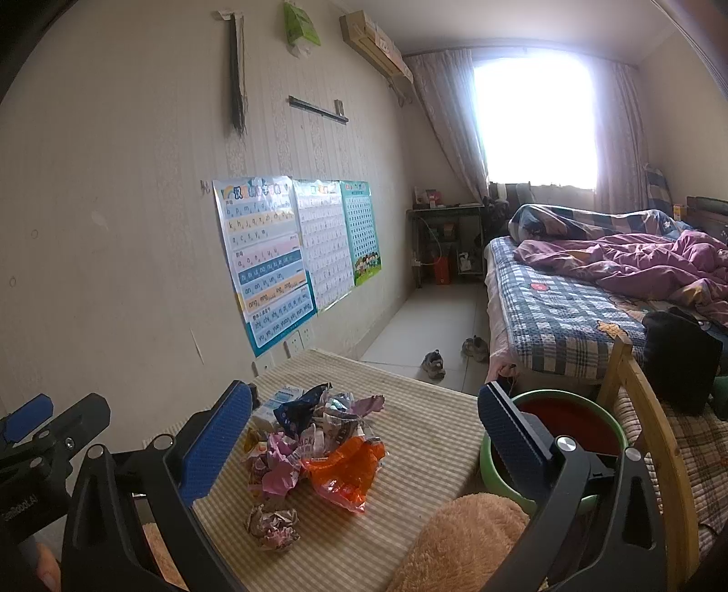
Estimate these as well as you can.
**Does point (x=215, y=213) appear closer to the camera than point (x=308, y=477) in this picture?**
No.

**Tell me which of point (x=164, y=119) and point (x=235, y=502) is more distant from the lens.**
point (x=164, y=119)

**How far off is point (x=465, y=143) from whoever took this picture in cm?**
222.7

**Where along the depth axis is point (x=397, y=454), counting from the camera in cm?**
39.7

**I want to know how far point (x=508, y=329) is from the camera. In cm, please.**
62.6

